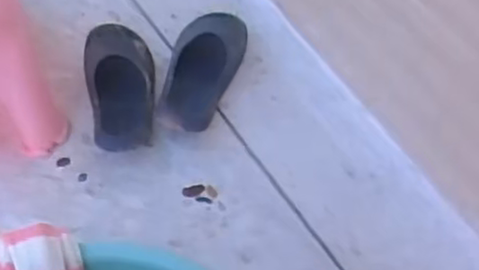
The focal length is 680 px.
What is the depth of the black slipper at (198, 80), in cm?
100.0
